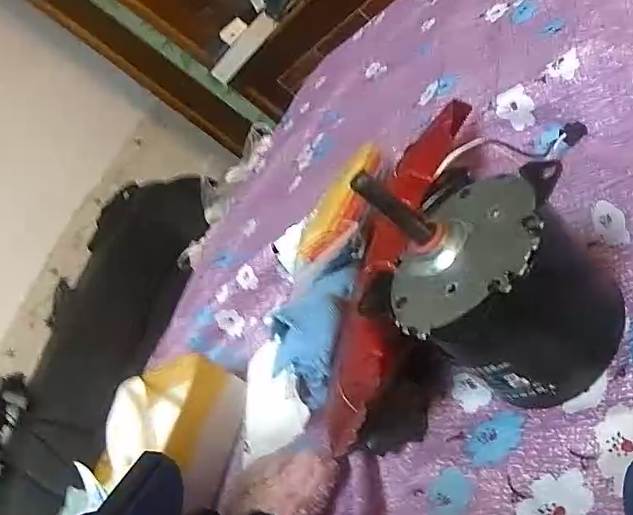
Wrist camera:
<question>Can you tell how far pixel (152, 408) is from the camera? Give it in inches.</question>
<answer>15</answer>
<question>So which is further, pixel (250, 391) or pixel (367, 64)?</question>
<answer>pixel (367, 64)</answer>
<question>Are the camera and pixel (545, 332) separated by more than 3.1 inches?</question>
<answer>Yes</answer>
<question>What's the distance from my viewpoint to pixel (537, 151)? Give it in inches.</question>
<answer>9</answer>
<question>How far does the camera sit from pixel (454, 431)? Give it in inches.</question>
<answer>7</answer>
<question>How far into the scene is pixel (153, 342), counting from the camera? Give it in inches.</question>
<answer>54</answer>
